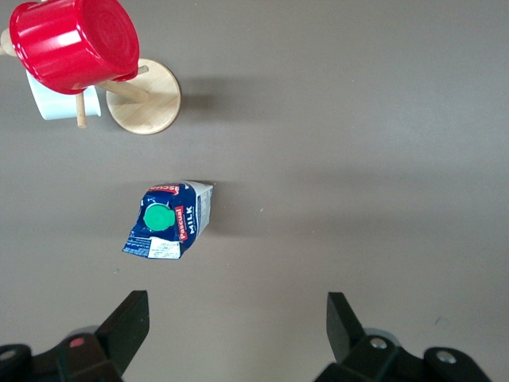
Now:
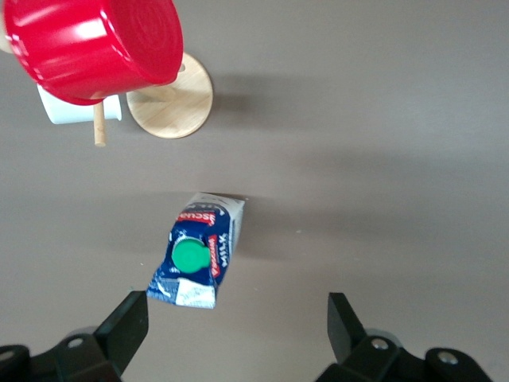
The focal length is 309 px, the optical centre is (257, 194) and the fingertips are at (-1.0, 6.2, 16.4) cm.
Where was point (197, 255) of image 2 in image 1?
[164, 216]
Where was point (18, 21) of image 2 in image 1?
[20, 34]
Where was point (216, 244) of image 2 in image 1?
[184, 214]
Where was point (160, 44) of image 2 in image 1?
[120, 46]
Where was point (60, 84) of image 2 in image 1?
[50, 78]
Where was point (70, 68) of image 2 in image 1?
[57, 66]
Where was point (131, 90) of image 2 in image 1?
[104, 84]
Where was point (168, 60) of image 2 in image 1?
[128, 58]
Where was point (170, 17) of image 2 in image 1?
[127, 26]
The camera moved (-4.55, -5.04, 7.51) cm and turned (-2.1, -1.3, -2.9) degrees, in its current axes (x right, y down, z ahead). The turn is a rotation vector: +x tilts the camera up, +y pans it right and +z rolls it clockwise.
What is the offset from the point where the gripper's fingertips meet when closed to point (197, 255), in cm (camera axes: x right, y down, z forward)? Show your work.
Same point in image 1: (164, 216)
Lens distortion: small
Without the rotation = (164, 216) rotated by (2.1, 1.3, 2.9) degrees = (171, 200)
Shift in y = 200 - 255 = -55 px
Pixels from centre = 200 - 194 = 6 px
Depth = (focal length * move down - pixels from centre * move ahead) / shift = (309 * (-5.04) - 6 * 7.51) / (-55) = (-1557.36 - 45.06) / (-55) = -1602.42 / (-55) = 29.1 cm
Right of the camera = (x - centre x) * depth / focal length = (197 - 257) * 29.1 / 309 = -5.7 cm
Down from the camera = (y - centre y) * depth / focal length = (255 - 194) * 29.1 / 309 = 5.7 cm
From the fingertips = (right, down, depth) - fingertips = (-5.7, 5.7, 29.1) - (-1.0, 6.2, 16.4) = (-4.7, -0.5, 12.7) cm
Between the fingers? no
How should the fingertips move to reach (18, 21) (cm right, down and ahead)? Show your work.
Same point in image 1: (20, 34)
Lens distortion: small, but there's too little parallax to triangulate reliably
Estimated depth: about 15.7 cm
Right of the camera = (x - centre x) * depth / focal length = (18 - 257) * 15.7 / 309 = -12.1 cm
Down from the camera = (y - centre y) * depth / focal length = (21 - 194) * 15.7 / 309 = -8.8 cm
From the fingertips = (right, down, depth) - fingertips = (-12.1, -8.8, 15.7) - (-1.0, 6.2, 16.4) = (-11.1, -15.0, -0.7) cm
Between the fingers? no
